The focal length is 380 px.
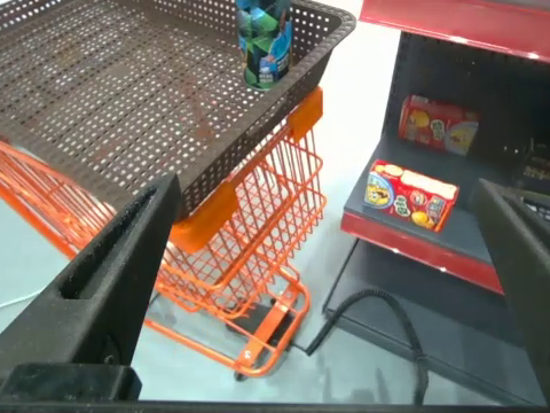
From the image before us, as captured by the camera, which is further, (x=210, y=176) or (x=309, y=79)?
(x=309, y=79)

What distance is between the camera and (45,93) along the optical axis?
21.14 inches

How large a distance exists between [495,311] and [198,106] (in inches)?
36.75

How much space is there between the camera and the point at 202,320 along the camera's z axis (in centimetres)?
111.3

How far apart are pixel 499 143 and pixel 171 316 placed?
960mm

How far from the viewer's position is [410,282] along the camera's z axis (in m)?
1.05

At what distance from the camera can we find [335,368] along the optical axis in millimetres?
997

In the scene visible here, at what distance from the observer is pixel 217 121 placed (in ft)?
1.58

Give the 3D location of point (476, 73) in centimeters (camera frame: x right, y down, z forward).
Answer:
(38.4, -25.2, 70.5)

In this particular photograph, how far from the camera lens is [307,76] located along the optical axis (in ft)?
1.41

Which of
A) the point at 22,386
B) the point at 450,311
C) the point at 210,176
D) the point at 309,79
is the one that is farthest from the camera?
the point at 450,311

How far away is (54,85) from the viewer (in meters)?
0.55

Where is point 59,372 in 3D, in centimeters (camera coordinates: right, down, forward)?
(-3.6, 2.8, 6.6)

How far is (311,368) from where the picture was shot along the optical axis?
1.00 m

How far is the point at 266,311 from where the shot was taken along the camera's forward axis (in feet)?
3.47

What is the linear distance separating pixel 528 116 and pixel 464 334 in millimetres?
564

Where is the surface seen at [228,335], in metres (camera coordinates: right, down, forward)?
(-0.126, 0.360, 1.077)

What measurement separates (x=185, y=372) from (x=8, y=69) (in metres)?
0.80

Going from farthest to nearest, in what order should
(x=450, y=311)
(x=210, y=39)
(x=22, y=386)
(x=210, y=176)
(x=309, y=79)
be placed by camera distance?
(x=450, y=311)
(x=210, y=39)
(x=309, y=79)
(x=210, y=176)
(x=22, y=386)

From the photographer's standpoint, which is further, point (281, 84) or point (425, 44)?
point (425, 44)

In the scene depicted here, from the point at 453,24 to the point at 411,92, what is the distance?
0.44 m

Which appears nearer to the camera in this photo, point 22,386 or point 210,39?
point 22,386

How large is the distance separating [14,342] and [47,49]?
2.174ft
